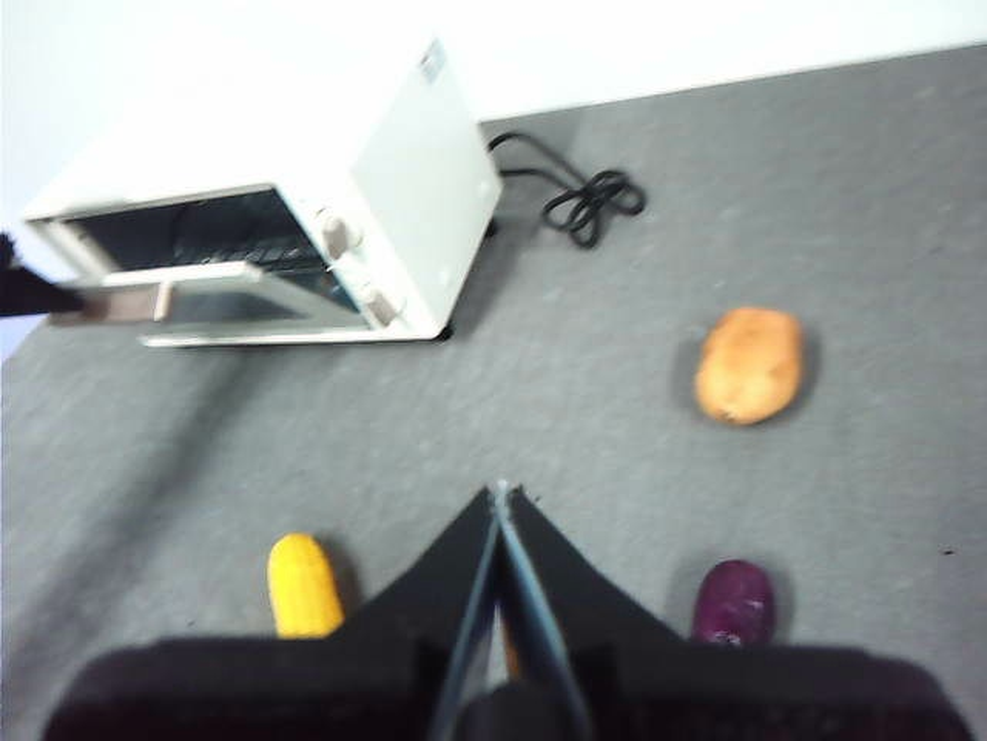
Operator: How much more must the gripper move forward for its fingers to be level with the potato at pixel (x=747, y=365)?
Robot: 30.5 centimeters
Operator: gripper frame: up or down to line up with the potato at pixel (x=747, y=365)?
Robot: down
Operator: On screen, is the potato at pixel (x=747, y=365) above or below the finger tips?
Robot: above
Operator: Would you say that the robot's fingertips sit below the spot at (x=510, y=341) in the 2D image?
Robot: yes
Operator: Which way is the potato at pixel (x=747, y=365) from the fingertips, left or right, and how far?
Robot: right 15.7 centimeters
